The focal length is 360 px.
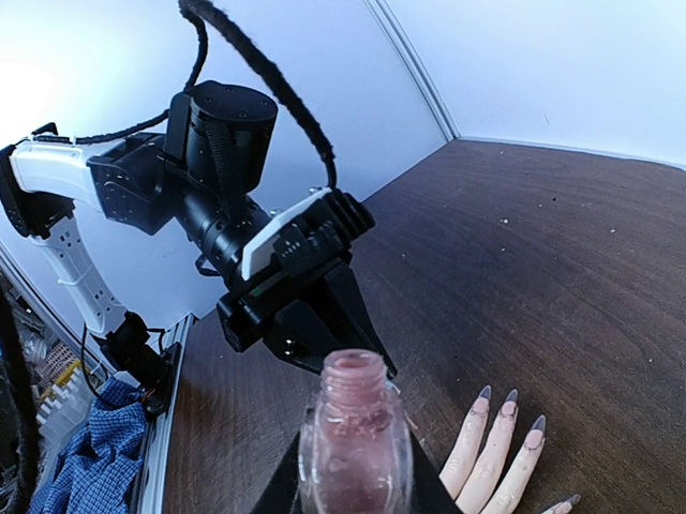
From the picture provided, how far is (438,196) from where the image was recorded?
56.2cm

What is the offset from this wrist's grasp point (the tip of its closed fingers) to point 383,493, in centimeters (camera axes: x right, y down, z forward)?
(0.6, -0.6, -2.9)

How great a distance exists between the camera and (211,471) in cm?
32.9

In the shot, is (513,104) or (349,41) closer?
(513,104)

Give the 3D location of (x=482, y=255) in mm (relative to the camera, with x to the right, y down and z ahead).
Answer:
(150, 1, 387)

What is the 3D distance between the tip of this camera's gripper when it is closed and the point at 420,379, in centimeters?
22.2

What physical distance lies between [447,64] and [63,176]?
2.197ft

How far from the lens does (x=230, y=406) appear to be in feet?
1.351

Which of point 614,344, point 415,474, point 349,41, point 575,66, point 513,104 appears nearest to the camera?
point 415,474

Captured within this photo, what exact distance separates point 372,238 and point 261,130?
379 millimetres

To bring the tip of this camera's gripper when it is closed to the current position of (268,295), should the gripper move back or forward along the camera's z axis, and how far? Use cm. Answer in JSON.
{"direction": "forward", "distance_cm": 11.6}

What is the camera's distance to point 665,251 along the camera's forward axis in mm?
235

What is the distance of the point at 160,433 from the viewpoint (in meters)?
0.437

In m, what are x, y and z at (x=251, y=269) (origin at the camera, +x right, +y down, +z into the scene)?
(-0.056, 0.008, 0.207)

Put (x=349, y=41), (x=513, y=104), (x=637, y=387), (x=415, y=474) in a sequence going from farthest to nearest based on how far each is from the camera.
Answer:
1. (x=349, y=41)
2. (x=513, y=104)
3. (x=637, y=387)
4. (x=415, y=474)

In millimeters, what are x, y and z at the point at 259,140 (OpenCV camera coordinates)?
(-55, -71, 214)

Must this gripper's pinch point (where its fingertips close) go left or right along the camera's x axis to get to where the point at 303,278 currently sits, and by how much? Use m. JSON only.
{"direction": "left", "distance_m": 0.028}

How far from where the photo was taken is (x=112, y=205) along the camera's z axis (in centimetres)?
25.3

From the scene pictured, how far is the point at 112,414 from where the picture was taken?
0.430 m

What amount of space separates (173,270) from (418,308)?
0.572 metres

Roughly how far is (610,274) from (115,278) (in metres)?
0.848

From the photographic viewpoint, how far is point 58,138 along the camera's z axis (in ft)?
0.928

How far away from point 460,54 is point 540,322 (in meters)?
0.530

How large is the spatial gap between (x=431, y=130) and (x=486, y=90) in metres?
0.208

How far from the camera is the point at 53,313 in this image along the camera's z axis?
2.150 feet

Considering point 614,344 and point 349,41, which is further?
point 349,41

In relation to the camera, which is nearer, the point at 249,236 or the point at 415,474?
the point at 415,474
